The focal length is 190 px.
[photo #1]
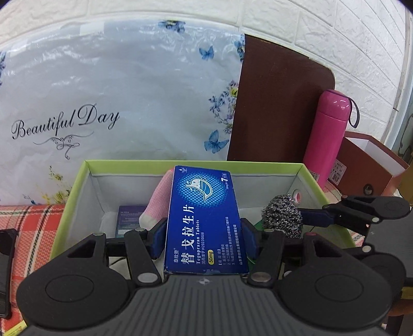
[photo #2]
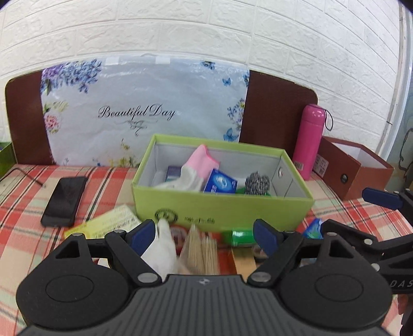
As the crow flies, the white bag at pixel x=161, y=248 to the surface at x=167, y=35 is 394 mm.
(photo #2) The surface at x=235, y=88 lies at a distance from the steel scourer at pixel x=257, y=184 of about 210 mm.
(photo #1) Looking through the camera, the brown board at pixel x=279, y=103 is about 268 mm away.
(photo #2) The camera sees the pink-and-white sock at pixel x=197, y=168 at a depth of 362 mm.
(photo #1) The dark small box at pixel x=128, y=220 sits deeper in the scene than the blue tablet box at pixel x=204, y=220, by 83 mm.
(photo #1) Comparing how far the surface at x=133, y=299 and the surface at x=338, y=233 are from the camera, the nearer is the surface at x=133, y=299.
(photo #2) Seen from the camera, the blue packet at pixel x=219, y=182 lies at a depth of 351 mm.
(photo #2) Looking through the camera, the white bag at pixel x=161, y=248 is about 213 mm away.
